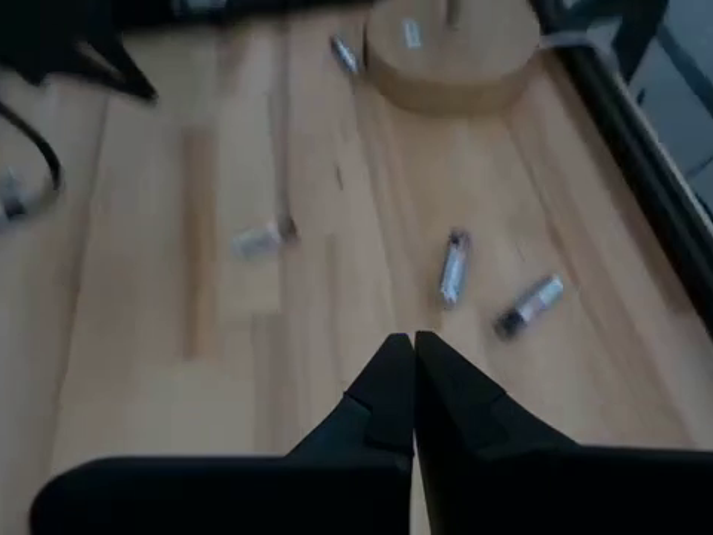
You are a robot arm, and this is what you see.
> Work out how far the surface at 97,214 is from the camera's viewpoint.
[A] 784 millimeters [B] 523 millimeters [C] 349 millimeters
C
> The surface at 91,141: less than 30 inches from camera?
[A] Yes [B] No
A
